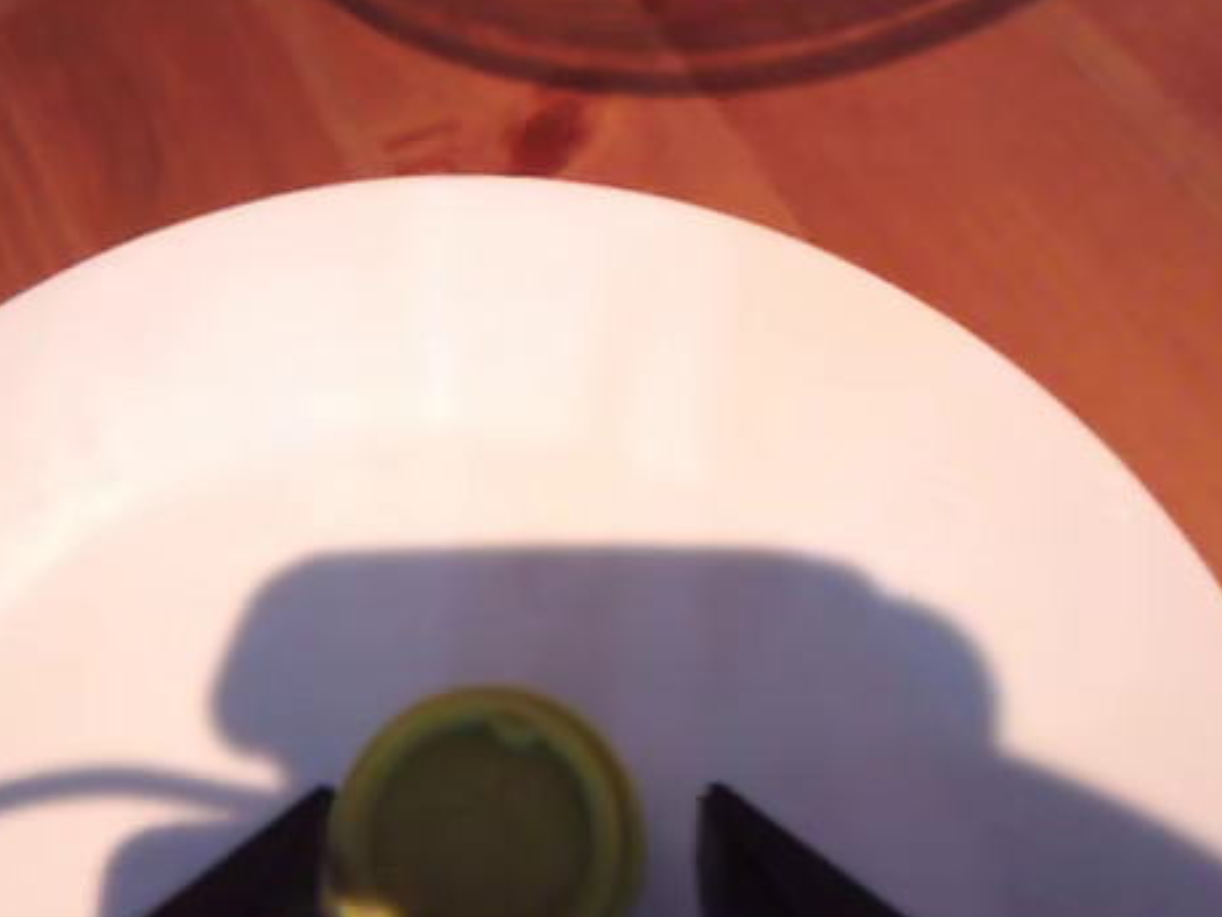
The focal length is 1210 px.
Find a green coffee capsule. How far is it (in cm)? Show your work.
Position in the image: (484, 849)
Edges: (327, 832), (641, 863)
Apparent size = √((641 - 327)² + (863 - 832)²) = 316 px
Physical size ≈ 3.0 cm
Distance = focal length × physical size / apparent size = 1210 × 3.0 / 316 = 11.5 cm
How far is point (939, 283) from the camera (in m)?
0.171
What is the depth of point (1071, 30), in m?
0.182
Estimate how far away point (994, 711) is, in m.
0.140
